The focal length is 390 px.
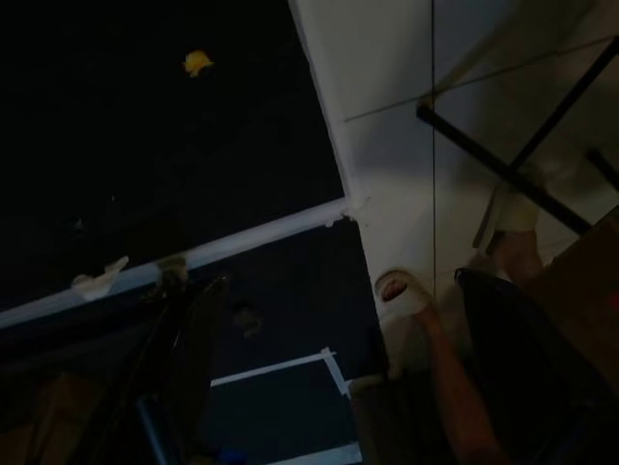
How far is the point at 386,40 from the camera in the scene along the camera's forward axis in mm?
586

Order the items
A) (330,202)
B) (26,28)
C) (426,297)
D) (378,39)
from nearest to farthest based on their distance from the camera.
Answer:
1. (26,28)
2. (378,39)
3. (330,202)
4. (426,297)

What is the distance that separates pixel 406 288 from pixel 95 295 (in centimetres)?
74.4

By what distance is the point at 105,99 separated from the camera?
0.555 m

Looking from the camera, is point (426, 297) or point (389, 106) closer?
point (389, 106)

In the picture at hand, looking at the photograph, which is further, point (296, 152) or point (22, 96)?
point (296, 152)

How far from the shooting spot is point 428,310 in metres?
1.136

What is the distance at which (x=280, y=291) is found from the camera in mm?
948

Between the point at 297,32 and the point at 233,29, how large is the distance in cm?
8.8

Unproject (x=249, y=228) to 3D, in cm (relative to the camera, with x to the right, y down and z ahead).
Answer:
(-12.2, 0.1, 79.1)

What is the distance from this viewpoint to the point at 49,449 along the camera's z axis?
91.8 cm

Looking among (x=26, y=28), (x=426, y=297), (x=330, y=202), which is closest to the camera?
(x=26, y=28)

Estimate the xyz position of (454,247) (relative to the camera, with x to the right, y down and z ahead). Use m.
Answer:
(0.356, 0.049, 0.966)

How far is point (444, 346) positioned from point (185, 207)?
817mm

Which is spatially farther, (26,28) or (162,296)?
(162,296)

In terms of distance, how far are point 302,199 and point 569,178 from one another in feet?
1.923

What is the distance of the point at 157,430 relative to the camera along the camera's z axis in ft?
0.232

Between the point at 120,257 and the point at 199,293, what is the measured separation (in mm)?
778

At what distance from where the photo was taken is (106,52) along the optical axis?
512 millimetres

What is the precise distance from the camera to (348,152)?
0.715 m

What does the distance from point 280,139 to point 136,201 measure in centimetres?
27.7

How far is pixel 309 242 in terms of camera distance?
853 mm

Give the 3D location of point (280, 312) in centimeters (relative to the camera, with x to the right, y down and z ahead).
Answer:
(-7.6, 21.7, 100.5)
